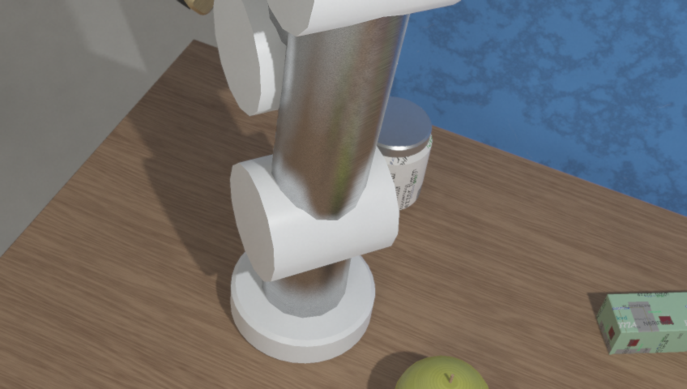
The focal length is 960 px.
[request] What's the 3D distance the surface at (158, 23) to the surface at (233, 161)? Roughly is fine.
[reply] 48 inches
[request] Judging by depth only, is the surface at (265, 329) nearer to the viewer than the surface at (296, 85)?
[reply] no
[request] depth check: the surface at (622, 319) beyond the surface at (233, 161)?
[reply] no
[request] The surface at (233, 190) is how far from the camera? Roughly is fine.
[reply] 32 inches
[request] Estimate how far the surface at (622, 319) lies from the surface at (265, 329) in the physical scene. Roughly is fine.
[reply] 13 inches
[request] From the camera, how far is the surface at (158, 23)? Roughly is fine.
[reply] 84 inches
